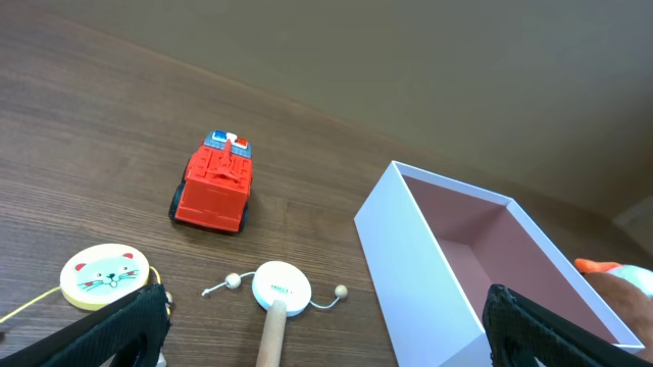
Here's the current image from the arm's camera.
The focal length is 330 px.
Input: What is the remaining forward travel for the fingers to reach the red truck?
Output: Roughly 0.15 m
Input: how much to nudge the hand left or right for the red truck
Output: Left 0.09 m
